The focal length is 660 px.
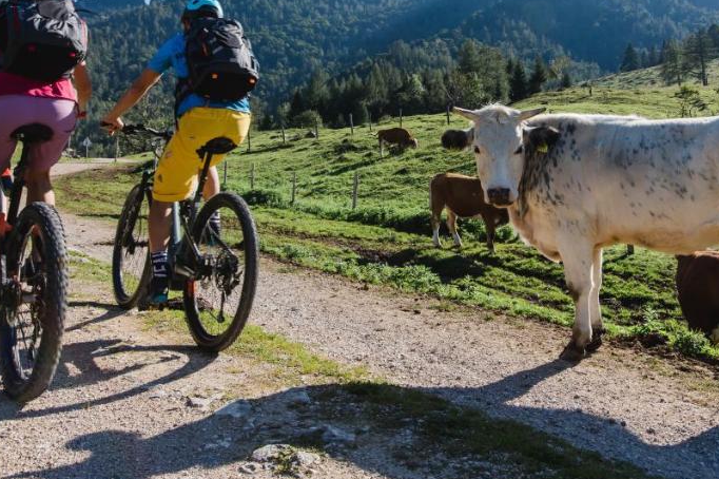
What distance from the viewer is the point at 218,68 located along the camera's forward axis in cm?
509

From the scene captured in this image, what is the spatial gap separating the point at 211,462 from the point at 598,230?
15.2 ft

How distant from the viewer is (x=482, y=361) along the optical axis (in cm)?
660

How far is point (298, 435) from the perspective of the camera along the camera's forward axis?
14.0ft

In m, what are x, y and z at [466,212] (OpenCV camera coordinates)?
(2.84, -0.74, 17.25)

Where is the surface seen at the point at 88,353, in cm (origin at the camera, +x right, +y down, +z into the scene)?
(-219, 90, 561)

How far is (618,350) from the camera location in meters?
7.13

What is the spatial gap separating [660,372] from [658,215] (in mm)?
1512

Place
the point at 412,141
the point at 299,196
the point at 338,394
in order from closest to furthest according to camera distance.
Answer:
the point at 338,394
the point at 299,196
the point at 412,141

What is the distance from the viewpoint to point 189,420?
14.5ft

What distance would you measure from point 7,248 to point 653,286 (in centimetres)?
1135

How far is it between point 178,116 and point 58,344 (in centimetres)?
216

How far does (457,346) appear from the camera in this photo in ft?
23.3

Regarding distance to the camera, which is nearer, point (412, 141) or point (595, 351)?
point (595, 351)

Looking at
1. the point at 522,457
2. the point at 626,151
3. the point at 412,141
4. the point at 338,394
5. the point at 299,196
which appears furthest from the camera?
the point at 412,141

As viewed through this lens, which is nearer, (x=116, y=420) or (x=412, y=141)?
(x=116, y=420)

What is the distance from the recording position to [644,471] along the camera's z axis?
14.0ft

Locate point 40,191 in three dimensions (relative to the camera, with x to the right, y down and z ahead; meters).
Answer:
(-2.33, -0.37, 4.96)

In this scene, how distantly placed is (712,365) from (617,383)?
1.48 m

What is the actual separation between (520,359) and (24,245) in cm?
455

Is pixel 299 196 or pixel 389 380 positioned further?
pixel 299 196

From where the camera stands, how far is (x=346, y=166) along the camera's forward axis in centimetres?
4128

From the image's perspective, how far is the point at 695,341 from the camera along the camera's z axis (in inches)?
284
